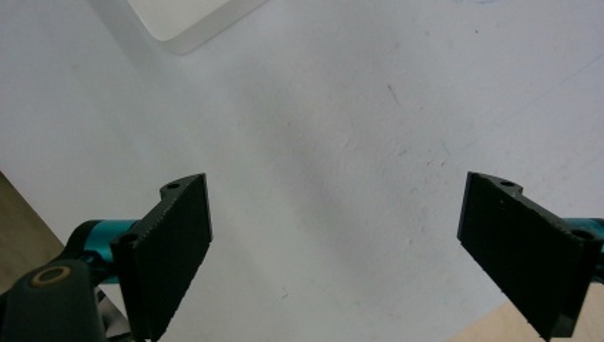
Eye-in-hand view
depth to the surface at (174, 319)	22 cm.
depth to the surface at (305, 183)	21 cm.
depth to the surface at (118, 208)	21 cm.
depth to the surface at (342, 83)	20 cm.
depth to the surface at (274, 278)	22 cm.
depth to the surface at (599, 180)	23 cm.
